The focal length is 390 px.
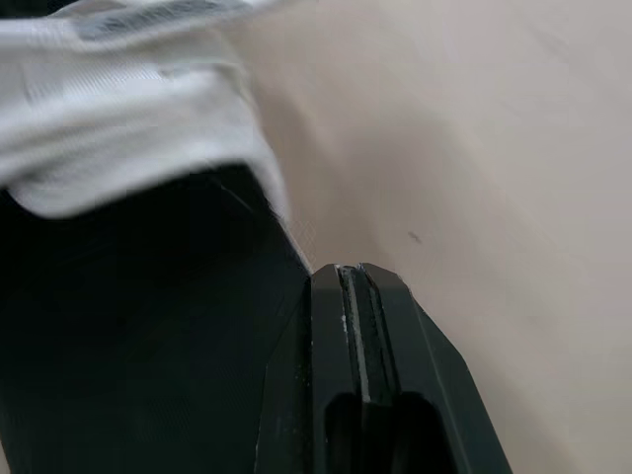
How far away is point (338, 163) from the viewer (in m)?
0.15

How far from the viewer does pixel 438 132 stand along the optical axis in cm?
16.3

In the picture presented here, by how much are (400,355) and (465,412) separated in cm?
1.2

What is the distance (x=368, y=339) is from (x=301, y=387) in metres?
0.01

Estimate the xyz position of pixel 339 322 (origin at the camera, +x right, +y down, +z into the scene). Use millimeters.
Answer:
(4, 15, 67)

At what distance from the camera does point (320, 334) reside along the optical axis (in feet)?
0.21

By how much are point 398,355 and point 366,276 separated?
2.2 cm

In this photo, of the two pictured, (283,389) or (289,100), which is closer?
(283,389)

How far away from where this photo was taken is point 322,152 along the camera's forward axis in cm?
14.9

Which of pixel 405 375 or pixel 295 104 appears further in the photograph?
pixel 295 104

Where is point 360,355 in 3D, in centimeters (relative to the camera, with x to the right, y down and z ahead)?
(0.7, 1.9, 6.2)

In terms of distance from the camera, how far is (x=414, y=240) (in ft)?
0.44

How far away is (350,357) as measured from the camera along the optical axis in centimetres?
6.2

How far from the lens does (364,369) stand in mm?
60

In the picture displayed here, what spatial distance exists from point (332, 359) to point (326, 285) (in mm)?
18

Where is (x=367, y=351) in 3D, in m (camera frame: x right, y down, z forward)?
(0.008, 0.018, 0.063)

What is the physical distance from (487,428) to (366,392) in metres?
0.02

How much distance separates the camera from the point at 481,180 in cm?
15.1

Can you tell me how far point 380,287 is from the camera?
0.07 meters

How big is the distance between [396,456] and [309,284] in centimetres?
3.3
